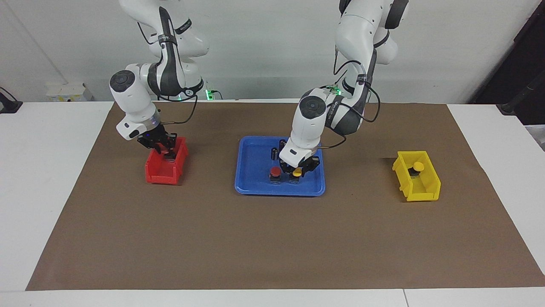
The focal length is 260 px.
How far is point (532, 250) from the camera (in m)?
0.871
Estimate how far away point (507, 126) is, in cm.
120.3
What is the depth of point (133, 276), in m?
0.799
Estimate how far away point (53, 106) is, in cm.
119.2
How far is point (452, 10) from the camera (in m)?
1.552
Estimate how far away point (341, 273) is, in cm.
81.0
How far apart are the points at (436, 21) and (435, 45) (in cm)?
18.3
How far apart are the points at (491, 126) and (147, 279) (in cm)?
152.8
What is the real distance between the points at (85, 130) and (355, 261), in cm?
118.9
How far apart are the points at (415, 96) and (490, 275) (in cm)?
160.5
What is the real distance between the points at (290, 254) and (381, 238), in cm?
31.2
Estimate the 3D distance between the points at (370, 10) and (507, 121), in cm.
99.6
